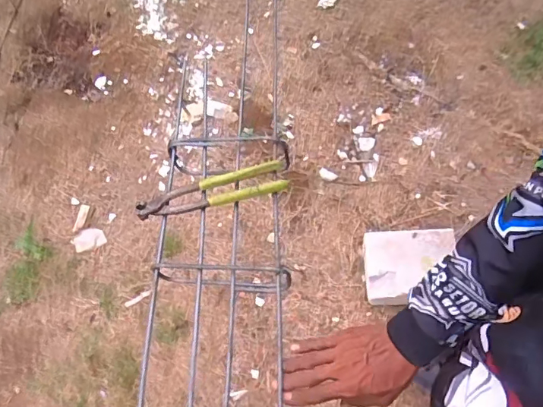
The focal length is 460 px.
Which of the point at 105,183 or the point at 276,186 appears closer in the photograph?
the point at 276,186

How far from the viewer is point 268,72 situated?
5.668 ft

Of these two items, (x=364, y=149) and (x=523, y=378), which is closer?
(x=523, y=378)

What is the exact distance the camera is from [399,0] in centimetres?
182.7

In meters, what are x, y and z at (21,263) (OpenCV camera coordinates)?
(-0.804, 0.194, 1.484)

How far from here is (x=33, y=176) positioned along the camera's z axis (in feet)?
5.239

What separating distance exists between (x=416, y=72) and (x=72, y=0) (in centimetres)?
146.4

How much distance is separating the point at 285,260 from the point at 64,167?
833mm

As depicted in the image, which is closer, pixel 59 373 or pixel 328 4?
pixel 59 373

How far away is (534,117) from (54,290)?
166.6 centimetres

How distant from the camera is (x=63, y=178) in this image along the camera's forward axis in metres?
1.591

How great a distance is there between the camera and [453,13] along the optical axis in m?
1.790

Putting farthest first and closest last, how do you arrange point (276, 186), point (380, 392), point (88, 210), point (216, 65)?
point (216, 65) → point (88, 210) → point (276, 186) → point (380, 392)

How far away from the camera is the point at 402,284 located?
130.3 cm

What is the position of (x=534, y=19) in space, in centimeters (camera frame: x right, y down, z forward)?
(100.8, -70.6, 177.0)

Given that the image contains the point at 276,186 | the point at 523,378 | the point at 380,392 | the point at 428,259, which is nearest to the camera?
the point at 523,378

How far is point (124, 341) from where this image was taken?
137.3 centimetres

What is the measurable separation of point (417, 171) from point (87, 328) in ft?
3.835

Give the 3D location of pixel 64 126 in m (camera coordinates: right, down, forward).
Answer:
(-0.744, -0.277, 1.656)

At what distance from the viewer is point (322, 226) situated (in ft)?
4.961

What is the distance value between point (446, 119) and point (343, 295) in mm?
735

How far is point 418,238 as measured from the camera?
1346 mm

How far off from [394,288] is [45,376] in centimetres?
104.2
